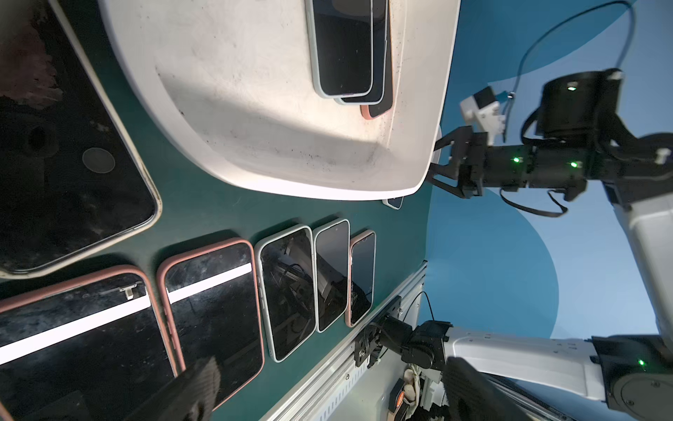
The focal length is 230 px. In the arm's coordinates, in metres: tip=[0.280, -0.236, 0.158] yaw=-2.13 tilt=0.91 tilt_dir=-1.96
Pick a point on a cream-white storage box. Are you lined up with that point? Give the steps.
Cream-white storage box: at (255, 109)
Spot straight below the gripper: (187, 260)
Error right in the picture ≈ 0.073 m
Error up in the picture ≈ 0.102 m
Picture right, in the arm's axes = (cos(yaw), sin(yaw)) = (cos(-2.13), sin(-2.13)) = (-0.531, -0.848)
Picture up, in the arm's axes = (-sin(yaw), cos(yaw)) = (0.848, -0.531)
Move = error right · picture right + error up · picture up = 0.073 · (-0.531, -0.848) + 0.102 · (0.848, -0.531) = (0.048, -0.116) m
Target = tip + move = (0.280, -0.236) + (0.048, -0.116) = (0.328, -0.352) m
Distance to move = √(0.048² + (-0.116)²) = 0.126 m
Lined up (within 0.02 m)? 0.126 ≥ 0.02, so no
